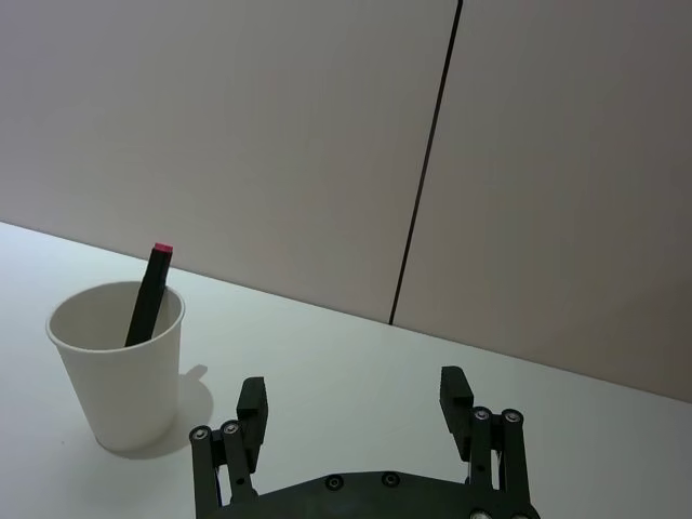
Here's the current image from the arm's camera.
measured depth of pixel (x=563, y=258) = 431 mm
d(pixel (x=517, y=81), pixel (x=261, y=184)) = 283 mm
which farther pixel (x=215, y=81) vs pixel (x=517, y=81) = Pixel (x=215, y=81)
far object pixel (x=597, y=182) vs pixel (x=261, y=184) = Pixel (x=261, y=184)
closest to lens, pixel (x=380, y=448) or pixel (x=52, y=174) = Pixel (x=380, y=448)
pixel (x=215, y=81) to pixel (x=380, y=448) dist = 400 mm
